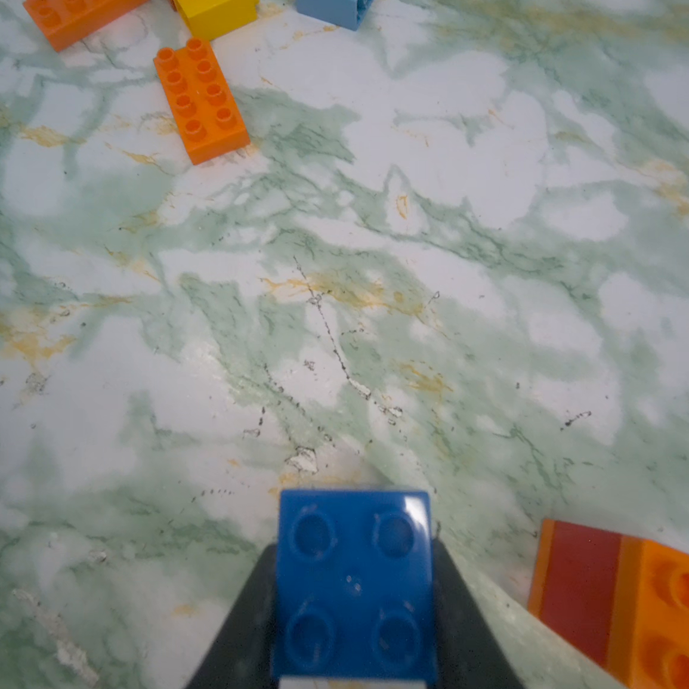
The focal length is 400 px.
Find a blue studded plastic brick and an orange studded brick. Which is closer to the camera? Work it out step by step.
Blue studded plastic brick: pixel (355, 549), depth ≈ 8.2 cm
Orange studded brick: pixel (208, 119), depth ≈ 20.5 cm
Comparison: 8.2 < 20.5
Answer: blue studded plastic brick
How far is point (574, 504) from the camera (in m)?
0.157
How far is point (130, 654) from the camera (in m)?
0.144
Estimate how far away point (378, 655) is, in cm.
7.6
